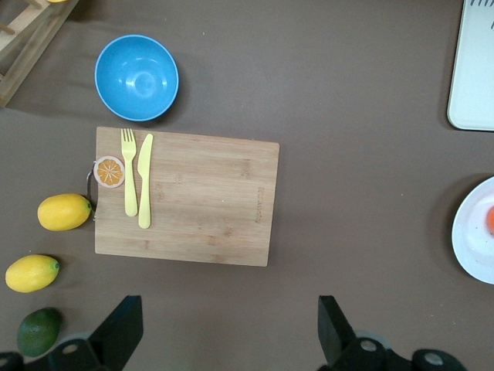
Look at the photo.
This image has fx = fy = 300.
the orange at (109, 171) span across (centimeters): 5.5
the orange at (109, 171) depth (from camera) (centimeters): 53.8
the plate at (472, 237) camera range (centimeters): 59.7
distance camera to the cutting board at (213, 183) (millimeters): 551
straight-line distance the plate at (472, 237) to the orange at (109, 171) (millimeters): 718
